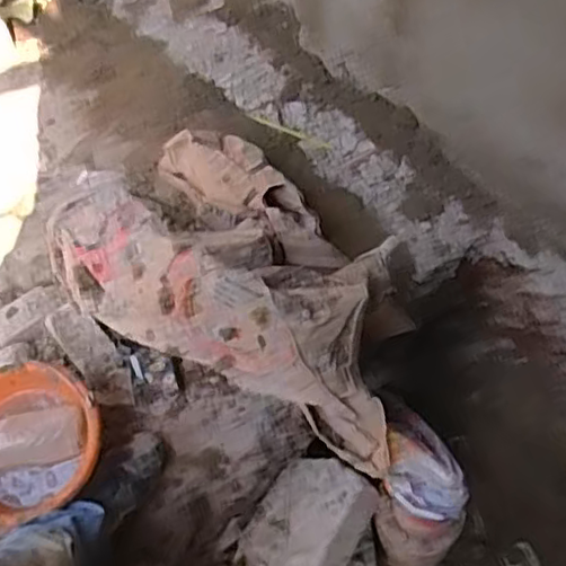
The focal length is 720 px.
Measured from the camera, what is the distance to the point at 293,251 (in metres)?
1.286

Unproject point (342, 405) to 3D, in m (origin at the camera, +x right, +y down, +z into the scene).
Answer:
(0.092, 0.188, 1.121)

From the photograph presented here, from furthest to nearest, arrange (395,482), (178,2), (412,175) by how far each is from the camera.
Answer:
(178,2) > (412,175) > (395,482)

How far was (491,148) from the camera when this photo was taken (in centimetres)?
135.4

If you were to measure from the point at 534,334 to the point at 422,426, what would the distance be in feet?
1.719

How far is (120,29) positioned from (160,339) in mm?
840

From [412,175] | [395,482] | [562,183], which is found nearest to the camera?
[395,482]

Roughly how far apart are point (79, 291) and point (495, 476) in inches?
39.68

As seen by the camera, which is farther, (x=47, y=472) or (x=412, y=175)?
(x=412, y=175)

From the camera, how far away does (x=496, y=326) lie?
5.365ft

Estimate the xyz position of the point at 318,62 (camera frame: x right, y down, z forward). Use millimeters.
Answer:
(77, -478, 1539)

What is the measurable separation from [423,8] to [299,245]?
466 millimetres

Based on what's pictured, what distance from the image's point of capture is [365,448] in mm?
1138

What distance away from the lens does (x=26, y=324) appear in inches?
54.51

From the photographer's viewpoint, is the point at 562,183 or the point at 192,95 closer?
the point at 562,183

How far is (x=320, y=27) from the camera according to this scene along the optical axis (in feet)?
4.795

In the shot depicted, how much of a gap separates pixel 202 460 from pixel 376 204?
24.05 inches

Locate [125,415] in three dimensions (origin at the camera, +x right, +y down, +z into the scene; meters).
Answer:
(-0.282, 0.237, 1.328)

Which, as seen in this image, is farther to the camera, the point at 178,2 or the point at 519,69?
the point at 178,2

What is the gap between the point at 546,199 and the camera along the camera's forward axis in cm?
133.2

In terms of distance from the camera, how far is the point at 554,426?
160.2cm

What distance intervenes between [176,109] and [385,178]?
0.485 metres

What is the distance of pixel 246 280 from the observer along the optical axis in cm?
109.3
